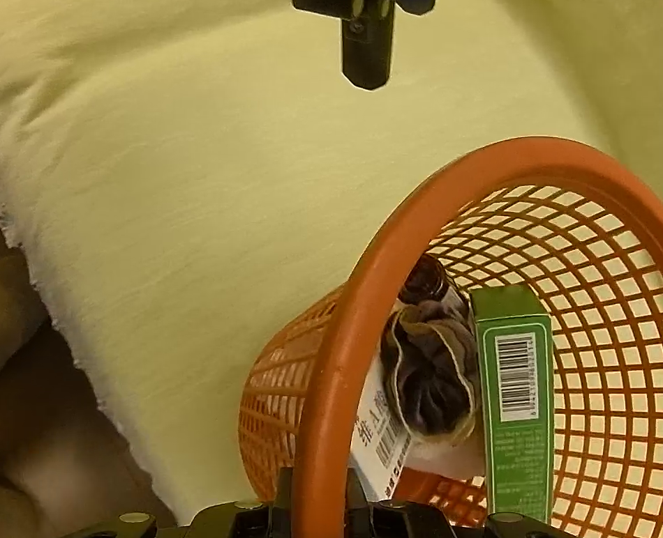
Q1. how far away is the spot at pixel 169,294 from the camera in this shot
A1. 33.6 centimeters

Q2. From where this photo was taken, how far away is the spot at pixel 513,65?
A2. 54.6 centimeters

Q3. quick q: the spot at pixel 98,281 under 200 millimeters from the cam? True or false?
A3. false

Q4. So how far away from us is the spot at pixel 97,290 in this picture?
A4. 32.4 centimeters

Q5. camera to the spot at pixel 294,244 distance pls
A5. 38.6 centimeters

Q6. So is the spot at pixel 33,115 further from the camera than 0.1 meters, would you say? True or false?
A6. true

